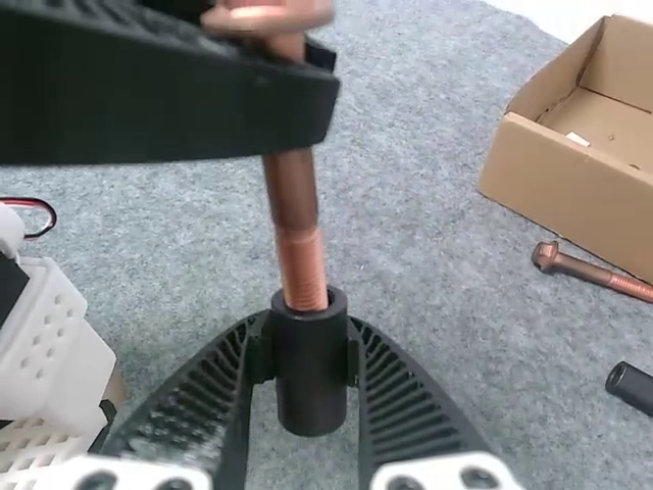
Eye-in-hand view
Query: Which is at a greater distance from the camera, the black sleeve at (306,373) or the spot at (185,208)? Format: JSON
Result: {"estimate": "spot at (185,208)"}
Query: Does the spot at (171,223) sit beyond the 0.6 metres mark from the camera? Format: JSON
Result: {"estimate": false}
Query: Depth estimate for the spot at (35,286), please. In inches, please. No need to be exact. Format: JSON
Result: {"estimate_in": 6}
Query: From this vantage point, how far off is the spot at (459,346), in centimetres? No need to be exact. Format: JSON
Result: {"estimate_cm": 26}
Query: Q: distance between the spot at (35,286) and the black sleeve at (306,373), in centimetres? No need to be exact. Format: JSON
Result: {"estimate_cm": 11}
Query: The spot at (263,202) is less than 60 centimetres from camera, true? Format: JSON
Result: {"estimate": true}
